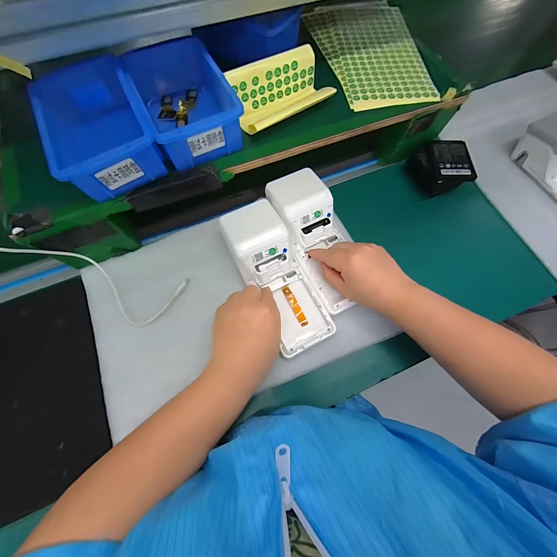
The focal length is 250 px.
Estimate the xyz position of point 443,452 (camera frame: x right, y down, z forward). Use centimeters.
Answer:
(13.7, 14.4, 21.0)

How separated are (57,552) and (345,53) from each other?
621 millimetres

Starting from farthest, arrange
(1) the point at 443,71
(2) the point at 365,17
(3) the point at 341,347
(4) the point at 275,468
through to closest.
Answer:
1. (2) the point at 365,17
2. (1) the point at 443,71
3. (3) the point at 341,347
4. (4) the point at 275,468

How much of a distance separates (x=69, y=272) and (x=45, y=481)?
0.249 metres

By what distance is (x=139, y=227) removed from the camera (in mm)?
395

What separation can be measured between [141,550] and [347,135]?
0.446 m

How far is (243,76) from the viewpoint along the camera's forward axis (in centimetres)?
29.3

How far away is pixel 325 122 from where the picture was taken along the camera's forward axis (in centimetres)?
33.6

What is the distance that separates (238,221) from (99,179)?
0.493ft

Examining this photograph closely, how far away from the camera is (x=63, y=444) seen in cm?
28.5

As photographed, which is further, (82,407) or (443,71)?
(443,71)

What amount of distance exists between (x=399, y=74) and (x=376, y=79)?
3.7cm

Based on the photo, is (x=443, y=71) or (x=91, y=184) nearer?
(x=91, y=184)

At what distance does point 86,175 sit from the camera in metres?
0.244

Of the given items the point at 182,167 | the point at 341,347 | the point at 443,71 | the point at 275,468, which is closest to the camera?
the point at 275,468

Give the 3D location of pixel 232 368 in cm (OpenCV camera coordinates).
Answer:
(-4.6, 9.1, 25.5)

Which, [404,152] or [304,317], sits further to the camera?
[404,152]

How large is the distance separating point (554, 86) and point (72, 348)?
3.278 feet

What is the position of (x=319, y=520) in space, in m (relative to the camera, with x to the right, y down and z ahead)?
(0.024, 0.144, 0.150)

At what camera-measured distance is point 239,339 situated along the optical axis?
10.15 inches

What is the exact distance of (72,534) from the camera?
0.617ft

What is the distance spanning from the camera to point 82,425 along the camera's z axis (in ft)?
0.962

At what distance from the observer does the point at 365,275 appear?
289mm
